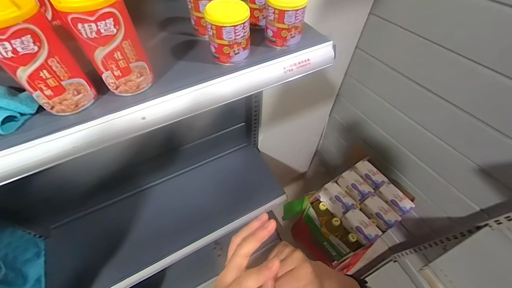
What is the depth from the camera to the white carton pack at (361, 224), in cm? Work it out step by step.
Opposite edges: (346, 212), (374, 241)
Real span across the view ≈ 15.5 cm
Span in the image = √((374 − 346)² + (241 − 212)²) = 40 px
Focal length ≈ 230 px
Depth = focal length × real span / span in the image = 230 × 15.5 / 40 = 89.1 cm
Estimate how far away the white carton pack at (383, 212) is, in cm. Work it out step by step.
Opposite edges: (365, 199), (393, 226)
Real span across the view ≈ 15.3 cm
Span in the image = √((393 − 365)² + (226 − 199)²) = 39 px
Depth = focal length × real span / span in the image = 230 × 15.3 / 39 = 90.2 cm
